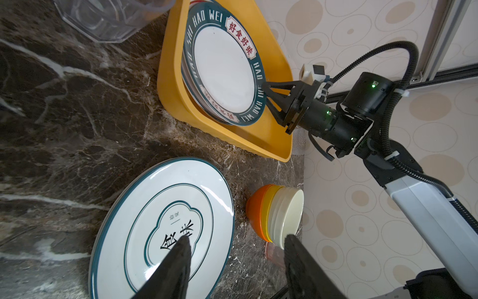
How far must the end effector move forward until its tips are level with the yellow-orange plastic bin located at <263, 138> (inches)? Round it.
Around 14 inches

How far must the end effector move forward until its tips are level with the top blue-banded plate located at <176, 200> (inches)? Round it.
Around 5 inches

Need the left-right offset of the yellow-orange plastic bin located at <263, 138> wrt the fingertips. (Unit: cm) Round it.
Right 8 centimetres

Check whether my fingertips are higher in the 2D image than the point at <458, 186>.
No

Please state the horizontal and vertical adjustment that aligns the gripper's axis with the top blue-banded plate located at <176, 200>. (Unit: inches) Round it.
Left 3 inches, down 3 inches

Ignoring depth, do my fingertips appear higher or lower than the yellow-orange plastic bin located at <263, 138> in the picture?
Lower

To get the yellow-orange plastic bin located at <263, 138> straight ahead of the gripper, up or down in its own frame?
Down

